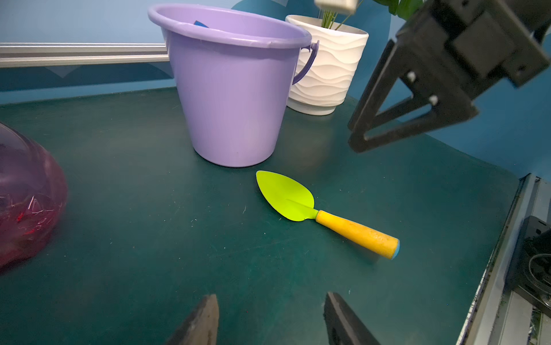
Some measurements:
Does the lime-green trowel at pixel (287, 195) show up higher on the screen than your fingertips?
Yes.
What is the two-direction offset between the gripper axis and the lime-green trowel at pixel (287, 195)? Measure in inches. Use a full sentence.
The in-plane displacement from the gripper axis to the lime-green trowel at pixel (287, 195) amounts to 0.9 in right and 2.0 in down.
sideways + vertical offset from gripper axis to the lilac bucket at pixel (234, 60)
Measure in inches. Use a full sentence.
Aligning the claw with the lilac bucket at pixel (234, 60) in the gripper's own frame takes 1.6 in left and 4.1 in up.
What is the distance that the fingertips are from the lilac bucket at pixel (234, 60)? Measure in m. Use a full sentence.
The straight-line distance between the gripper tips and the lilac bucket at pixel (234, 60) is 0.211 m.
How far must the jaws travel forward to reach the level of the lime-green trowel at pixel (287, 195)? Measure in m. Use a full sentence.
To be level with the lime-green trowel at pixel (287, 195), the gripper must still advance 0.177 m.
